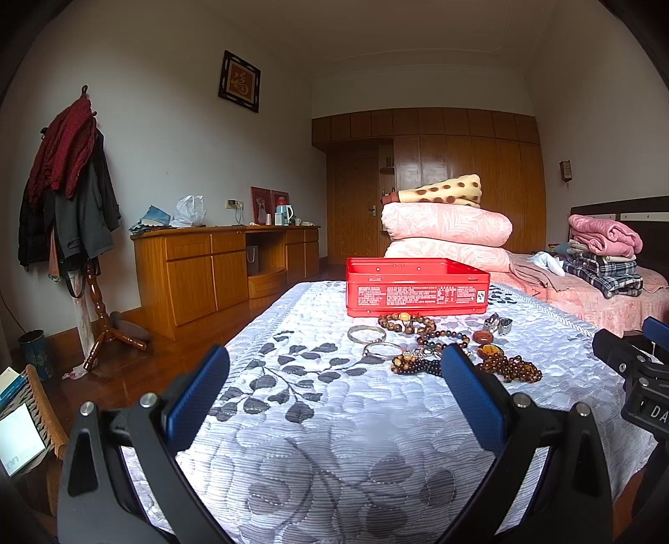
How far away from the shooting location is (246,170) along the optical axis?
253.1 cm

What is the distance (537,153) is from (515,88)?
116.5 cm

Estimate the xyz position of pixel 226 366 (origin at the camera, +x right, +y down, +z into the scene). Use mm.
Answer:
(-47, 39, 99)

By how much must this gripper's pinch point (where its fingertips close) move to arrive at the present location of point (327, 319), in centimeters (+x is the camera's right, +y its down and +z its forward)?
(-1.4, 3.3, 25.9)

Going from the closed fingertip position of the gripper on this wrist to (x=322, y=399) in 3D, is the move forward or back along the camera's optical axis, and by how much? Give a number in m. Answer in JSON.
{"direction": "forward", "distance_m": 0.061}

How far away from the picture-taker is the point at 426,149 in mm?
3248

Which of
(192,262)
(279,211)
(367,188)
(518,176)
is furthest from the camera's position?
(367,188)

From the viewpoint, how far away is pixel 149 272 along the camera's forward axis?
1.372 m

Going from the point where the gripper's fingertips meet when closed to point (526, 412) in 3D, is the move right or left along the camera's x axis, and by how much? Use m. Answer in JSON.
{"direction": "right", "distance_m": 0.057}

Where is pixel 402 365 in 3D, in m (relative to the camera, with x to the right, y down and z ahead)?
(0.062, 0.085, 0.227)

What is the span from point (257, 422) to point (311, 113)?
181.12 inches

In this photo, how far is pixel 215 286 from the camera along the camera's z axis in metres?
1.677

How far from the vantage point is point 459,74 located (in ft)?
9.116

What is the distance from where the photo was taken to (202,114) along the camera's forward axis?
182.7cm

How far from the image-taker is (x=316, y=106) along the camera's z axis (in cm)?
370.9

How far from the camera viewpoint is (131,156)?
4.176ft

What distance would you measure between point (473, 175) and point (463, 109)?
289.6cm

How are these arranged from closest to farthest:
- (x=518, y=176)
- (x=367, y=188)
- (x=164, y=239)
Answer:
(x=164, y=239), (x=518, y=176), (x=367, y=188)

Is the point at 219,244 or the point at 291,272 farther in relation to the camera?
the point at 291,272

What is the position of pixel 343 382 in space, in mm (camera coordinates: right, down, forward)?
(6, 96, 216)

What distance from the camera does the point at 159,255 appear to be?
1302 mm

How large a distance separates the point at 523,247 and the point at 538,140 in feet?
5.532

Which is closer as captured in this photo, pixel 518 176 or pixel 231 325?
pixel 231 325

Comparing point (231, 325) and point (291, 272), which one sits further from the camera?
point (291, 272)

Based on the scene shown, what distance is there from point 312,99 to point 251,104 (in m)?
1.779

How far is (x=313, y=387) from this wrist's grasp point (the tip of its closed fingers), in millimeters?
104

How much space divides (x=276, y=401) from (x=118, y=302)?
1854 millimetres
